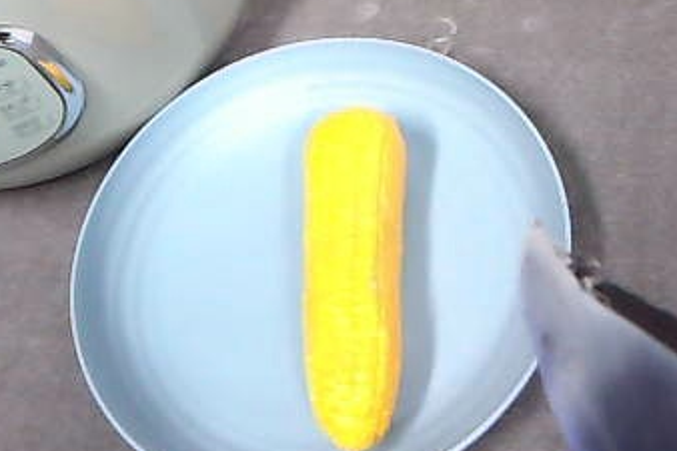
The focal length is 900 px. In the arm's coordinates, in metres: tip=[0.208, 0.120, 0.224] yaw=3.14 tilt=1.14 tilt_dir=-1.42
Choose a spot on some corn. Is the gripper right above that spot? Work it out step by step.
Corn: pixel (355, 279)
Where the gripper would land: below the picture
Error right in the picture ≈ -0.004 m
Error up in the picture ≈ 0.098 m
Picture right, in the arm's axes = (cos(yaw), sin(yaw)) = (cos(3.14), sin(3.14)) = (-1.000, 0.002)
Picture up, in the arm's axes = (-sin(yaw), cos(yaw)) = (-0.002, -1.000)
Move = error right × picture right + error up × picture up = -0.004 × (-1.000, 0.002) + 0.098 × (-0.002, -1.000) = (0.004, -0.098) m
Goal = tip + move = (0.208, 0.120) + (0.004, -0.098) = (0.212, 0.022) m
Length of the move = √(0.004² + (-0.098)²) = 0.098 m
Lined up (within 0.02 m)? 0.098 ≥ 0.02, so no
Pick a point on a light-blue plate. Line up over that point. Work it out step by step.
Light-blue plate: pixel (183, 299)
Where the gripper would land: below the picture
Error right in the picture ≈ -0.083 m
Error up in the picture ≈ 0.124 m
Picture right, in the arm's axes = (cos(yaw), sin(yaw)) = (cos(3.14), sin(3.14)) = (-1.000, 0.002)
Picture up, in the arm's axes = (-sin(yaw), cos(yaw)) = (-0.002, -1.000)
Move = error right × picture right + error up × picture up = -0.083 × (-1.000, 0.002) + 0.124 × (-0.002, -1.000) = (0.083, -0.124) m
Goal = tip + move = (0.208, 0.120) + (0.083, -0.124) = (0.291, -0.004) m
Length of the move = √(0.083² + (-0.124)²) = 0.149 m
Lined up to begin with (within 0.02 m)? 0.149 ≥ 0.02, so no
